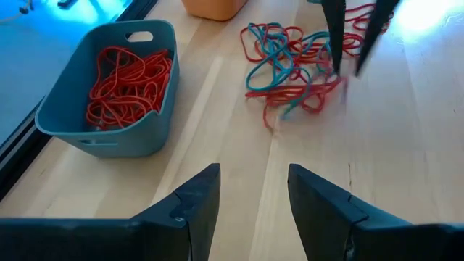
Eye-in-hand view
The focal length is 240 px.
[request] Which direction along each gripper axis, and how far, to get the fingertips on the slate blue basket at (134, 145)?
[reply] 3.9 inches left, then 1.0 inches down, then 3.7 inches forward
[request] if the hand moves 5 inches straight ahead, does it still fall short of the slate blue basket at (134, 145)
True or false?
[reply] false
